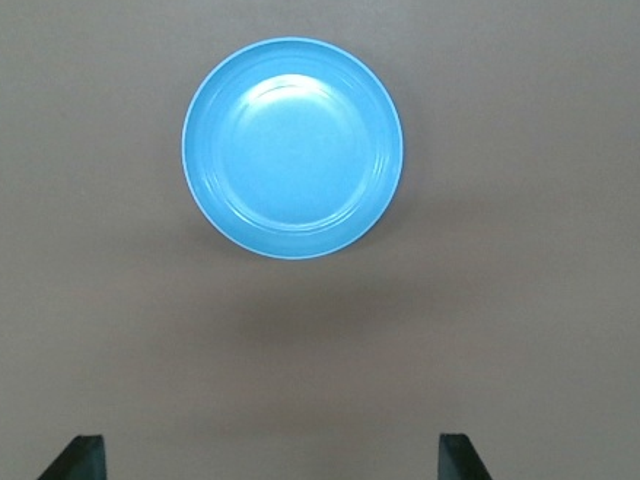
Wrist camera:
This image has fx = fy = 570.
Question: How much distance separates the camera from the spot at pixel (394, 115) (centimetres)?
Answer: Around 49.5 centimetres

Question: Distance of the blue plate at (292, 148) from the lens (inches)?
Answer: Around 20.4 inches

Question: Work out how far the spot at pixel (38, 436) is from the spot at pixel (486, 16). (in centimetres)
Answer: Around 61.2 centimetres

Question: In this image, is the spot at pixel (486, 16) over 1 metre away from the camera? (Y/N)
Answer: N

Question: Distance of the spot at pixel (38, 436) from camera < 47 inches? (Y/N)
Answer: Y

